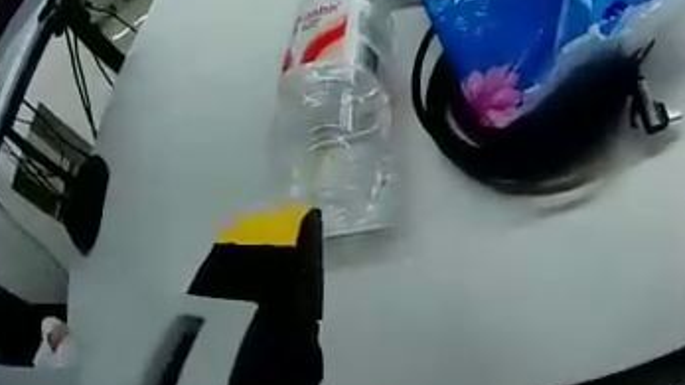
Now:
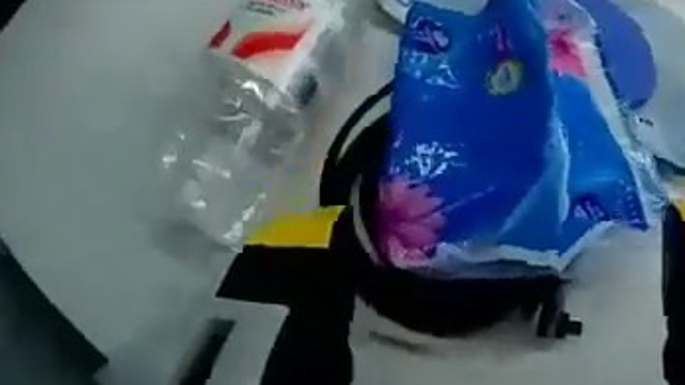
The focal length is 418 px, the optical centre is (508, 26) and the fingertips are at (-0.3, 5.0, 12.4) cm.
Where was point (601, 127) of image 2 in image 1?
out of view
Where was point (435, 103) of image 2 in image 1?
[467, 17]
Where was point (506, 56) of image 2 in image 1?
out of view
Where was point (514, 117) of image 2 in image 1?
out of view
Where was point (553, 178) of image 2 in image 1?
out of view
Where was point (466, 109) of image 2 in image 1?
[491, 4]
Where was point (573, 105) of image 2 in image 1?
out of view
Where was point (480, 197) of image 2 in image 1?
[535, 43]
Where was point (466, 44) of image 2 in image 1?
out of view
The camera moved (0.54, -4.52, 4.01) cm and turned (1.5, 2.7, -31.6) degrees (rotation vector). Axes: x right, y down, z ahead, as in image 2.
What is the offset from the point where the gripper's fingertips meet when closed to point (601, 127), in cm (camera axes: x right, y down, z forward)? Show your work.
In image 1: out of view, so can't triangulate
Depth by eye ≈ 17.8 cm
Right of the camera ≈ 4.1 cm
Down from the camera ≈ 4.5 cm
Offset = (right, down, depth) - fingertips = (4.1, 4.5, 17.8) - (-0.3, 5.0, 12.4) = (4.4, -0.5, 5.4) cm
Between the fingers? no
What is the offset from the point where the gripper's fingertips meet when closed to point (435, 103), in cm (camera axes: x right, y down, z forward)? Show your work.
In image 1: (467, 17)
Lens distortion: small
Without the rotation = (467, 17) rotated by (-1.5, -2.7, 31.6) degrees = (456, 2)
Parallax in y = 2 - 103 = -101 px
Pixels from centre = 2 - 26 = -24 px
Depth = (focal length × move down - pixels from centre × move ahead) / parallax = (418 × (-4.52) - (-24) × 4.01) / (-101) = (-1889.36 - (-96.24)) / (-101) = -1793.12 / (-101) = 17.8 cm
Right of the camera = (x - centre x) × depth / focal length = (435 - 508) × 17.8 / 418 = -3.1 cm
Down from the camera = (y - centre y) × depth / focal length = (103 - 26) × 17.8 / 418 = 3.3 cm
Offset = (right, down, depth) - fingertips = (-3.1, 3.3, 17.8) - (-0.3, 5.0, 12.4) = (-2.8, -1.7, 5.4) cm
Between the fingers? no
